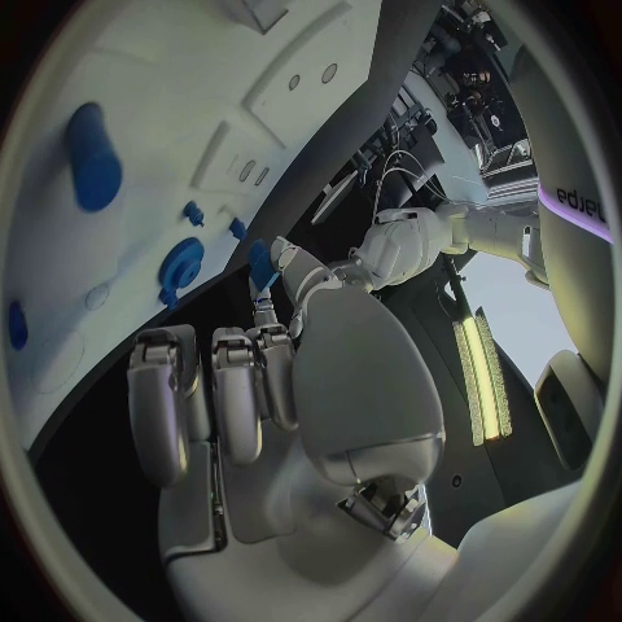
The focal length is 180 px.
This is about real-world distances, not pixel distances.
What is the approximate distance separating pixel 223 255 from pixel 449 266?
2.637 feet

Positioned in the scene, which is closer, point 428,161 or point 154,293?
point 154,293

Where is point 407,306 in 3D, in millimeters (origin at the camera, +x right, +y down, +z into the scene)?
(1526, -54, 2352)

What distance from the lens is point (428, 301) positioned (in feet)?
6.631

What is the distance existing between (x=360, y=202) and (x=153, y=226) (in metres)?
2.531

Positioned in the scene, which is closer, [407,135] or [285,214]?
[285,214]

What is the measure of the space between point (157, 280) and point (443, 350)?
2.123 m

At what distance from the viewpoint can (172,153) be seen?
7.8cm

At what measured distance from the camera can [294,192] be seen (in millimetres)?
375

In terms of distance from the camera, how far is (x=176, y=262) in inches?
6.09

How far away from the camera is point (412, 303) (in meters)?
2.274

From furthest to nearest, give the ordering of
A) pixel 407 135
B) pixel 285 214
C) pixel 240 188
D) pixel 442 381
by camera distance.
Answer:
pixel 442 381
pixel 407 135
pixel 285 214
pixel 240 188

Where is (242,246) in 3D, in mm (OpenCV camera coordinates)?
(-139, -115, 366)

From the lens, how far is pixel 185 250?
158mm

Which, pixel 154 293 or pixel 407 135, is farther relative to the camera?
pixel 407 135

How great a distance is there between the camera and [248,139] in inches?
4.87

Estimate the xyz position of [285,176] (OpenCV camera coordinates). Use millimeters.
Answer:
(-34, -184, 265)

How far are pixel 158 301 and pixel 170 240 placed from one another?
8.5cm

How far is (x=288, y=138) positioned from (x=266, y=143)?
36mm

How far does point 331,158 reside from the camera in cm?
37.7

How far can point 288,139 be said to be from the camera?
6.70 inches

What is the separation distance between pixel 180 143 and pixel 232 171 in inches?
2.62

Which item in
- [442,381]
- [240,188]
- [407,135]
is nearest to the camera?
[240,188]
